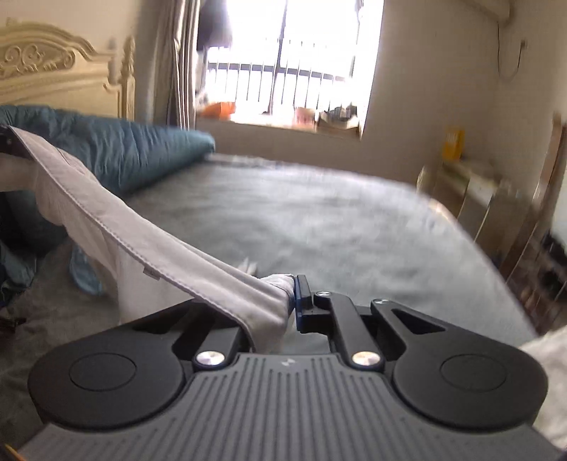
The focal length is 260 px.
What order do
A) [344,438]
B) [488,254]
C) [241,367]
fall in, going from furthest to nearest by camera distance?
[488,254] > [241,367] > [344,438]

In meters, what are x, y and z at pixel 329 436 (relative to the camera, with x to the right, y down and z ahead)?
(0.008, 0.037, 0.038)

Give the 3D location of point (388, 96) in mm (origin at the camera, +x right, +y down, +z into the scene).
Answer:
(820, -1128, 1818)

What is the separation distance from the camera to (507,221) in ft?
4.711

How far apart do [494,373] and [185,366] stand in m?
0.079

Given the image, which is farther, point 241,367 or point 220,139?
point 220,139

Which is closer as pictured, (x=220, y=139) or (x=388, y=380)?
(x=388, y=380)

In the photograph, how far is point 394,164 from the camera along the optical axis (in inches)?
81.08

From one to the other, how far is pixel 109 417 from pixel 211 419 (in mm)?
23

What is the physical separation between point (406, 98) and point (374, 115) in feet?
1.085

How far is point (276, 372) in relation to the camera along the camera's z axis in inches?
2.22

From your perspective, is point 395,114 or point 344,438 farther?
point 395,114

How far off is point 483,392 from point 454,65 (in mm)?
2598

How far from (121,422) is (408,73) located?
239.2cm

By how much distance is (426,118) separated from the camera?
1.857 metres

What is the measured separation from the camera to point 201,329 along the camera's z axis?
77 millimetres

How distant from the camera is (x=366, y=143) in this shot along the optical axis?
2017 mm

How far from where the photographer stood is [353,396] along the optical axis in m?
0.048

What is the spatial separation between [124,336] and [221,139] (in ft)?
7.365

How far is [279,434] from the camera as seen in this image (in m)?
0.039

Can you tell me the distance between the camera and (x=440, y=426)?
1.43 inches

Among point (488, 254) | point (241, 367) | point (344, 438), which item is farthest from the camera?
point (488, 254)

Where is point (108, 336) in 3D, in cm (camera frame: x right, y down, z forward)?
(-5.2, 3.0, 6.1)
